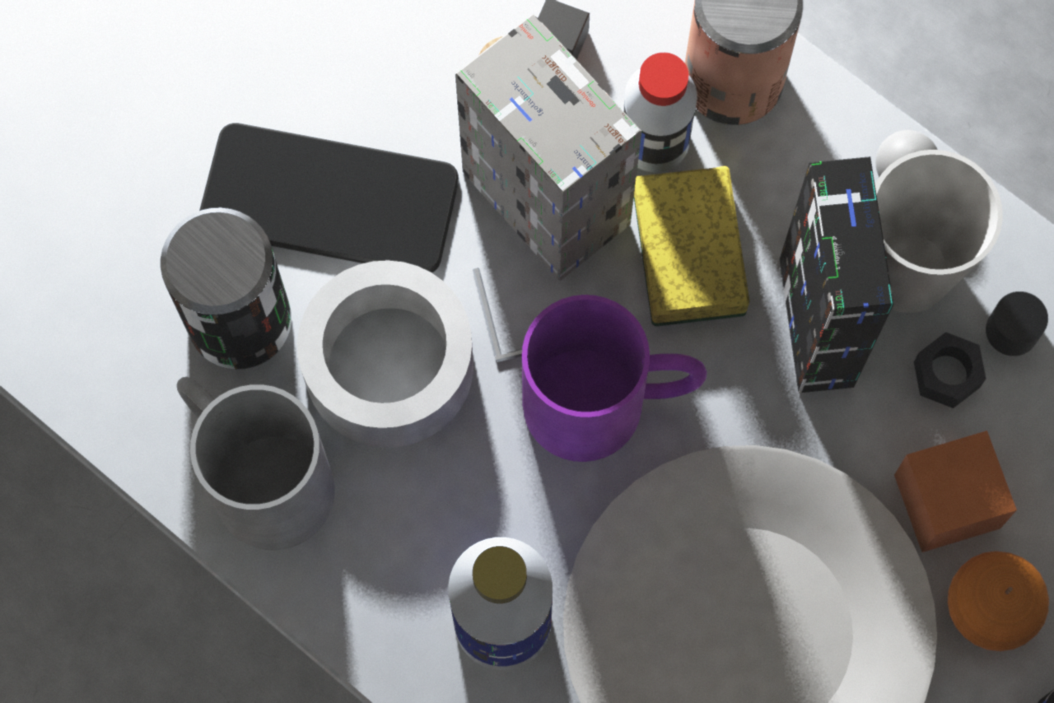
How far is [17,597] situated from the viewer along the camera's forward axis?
2.15 m

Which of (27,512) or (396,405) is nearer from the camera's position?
(396,405)

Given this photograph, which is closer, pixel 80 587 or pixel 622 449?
pixel 622 449

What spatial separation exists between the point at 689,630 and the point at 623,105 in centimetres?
34.7

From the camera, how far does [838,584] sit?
4.726 ft

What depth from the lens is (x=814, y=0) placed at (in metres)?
2.32

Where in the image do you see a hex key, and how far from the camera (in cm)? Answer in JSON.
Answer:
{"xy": [490, 321], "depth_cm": 148.9}

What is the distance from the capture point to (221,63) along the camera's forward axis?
154.5 centimetres

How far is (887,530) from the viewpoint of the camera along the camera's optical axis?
1433mm

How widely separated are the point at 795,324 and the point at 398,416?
25.2 cm

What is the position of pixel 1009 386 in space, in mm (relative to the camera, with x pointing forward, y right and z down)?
(1481, 303, 22)

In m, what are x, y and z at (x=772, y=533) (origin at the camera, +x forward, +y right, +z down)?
(1.450, 0.151, 0.112)

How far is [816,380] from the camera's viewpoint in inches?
57.28

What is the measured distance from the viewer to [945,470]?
141.2cm

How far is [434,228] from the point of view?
59.17 inches

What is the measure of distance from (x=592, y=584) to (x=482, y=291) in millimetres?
203

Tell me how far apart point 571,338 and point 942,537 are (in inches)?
10.08

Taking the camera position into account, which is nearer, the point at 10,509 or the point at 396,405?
the point at 396,405
